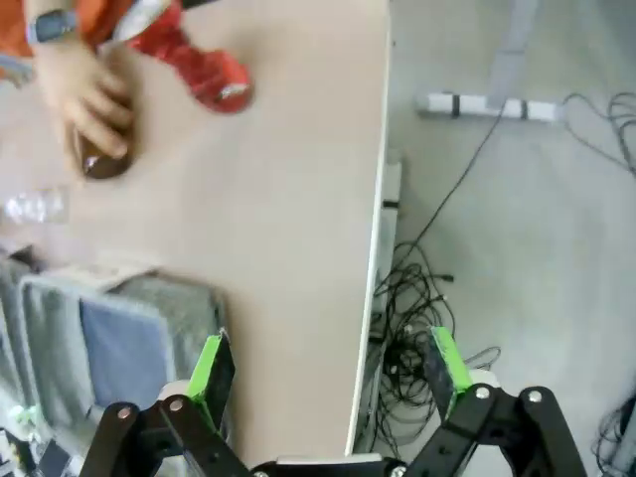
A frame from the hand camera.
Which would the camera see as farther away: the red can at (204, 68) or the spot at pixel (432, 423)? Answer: The spot at pixel (432, 423)
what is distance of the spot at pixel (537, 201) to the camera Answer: 976 millimeters
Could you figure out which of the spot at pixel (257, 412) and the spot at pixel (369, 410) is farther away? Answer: The spot at pixel (369, 410)
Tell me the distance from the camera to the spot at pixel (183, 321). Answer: 267 millimeters
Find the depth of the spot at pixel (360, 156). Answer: 278 millimeters
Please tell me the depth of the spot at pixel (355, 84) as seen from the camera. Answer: 276 millimeters
